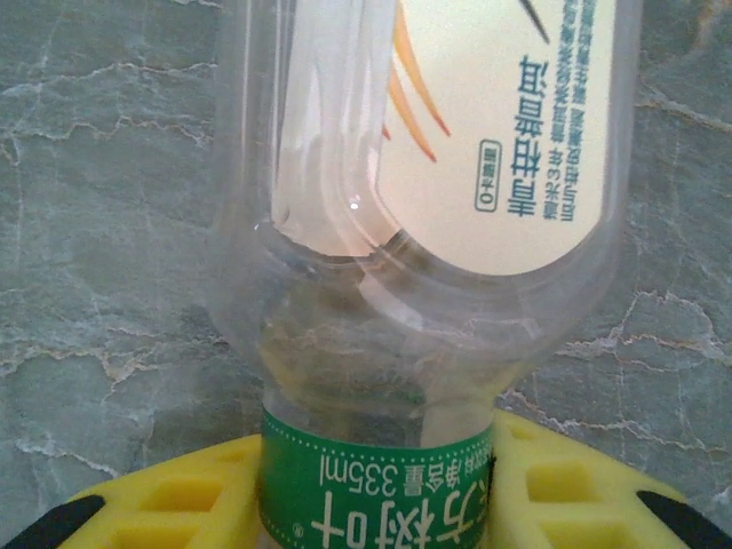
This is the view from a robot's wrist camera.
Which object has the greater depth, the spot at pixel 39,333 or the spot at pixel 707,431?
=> The spot at pixel 707,431
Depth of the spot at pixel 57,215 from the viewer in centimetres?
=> 9.6 centimetres
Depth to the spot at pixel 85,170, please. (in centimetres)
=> 9.8 centimetres
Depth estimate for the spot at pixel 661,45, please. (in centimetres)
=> 13.8 centimetres
